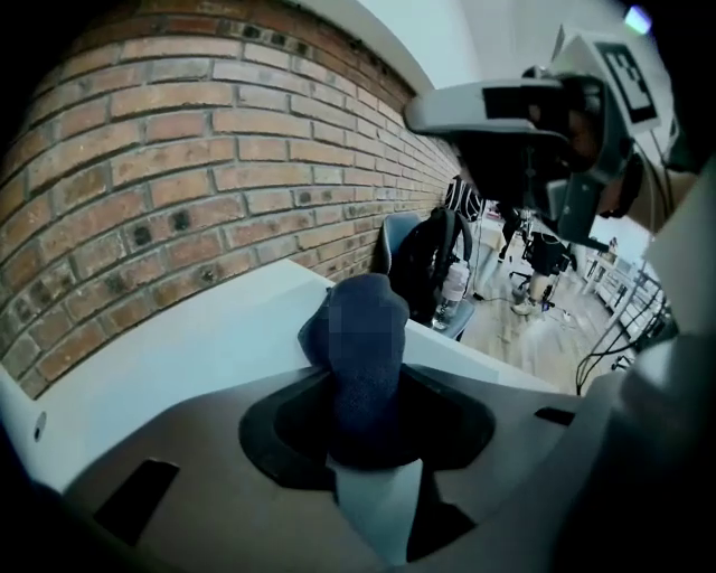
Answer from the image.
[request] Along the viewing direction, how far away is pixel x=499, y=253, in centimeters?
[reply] 127.7 cm.
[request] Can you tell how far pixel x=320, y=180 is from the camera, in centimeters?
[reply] 41.7 cm.
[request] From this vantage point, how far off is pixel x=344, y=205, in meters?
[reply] 0.523 m.
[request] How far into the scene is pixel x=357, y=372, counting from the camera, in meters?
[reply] 0.083 m.
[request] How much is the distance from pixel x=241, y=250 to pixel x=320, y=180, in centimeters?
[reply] 27.7 cm.
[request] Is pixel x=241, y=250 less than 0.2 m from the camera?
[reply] Nope.
